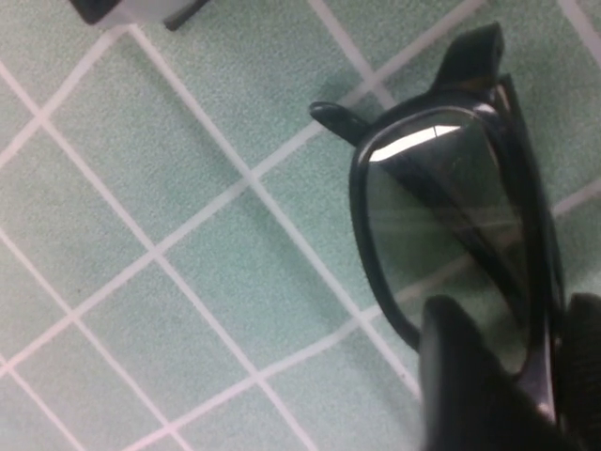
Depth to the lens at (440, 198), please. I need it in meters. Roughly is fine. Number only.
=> 0.14
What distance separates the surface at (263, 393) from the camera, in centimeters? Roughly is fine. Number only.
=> 18
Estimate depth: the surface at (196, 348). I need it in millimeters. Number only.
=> 177
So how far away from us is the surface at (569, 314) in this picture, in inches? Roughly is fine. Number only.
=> 5
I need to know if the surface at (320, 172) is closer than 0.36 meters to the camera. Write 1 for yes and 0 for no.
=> 1
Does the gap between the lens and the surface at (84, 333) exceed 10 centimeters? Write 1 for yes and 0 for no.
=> 1
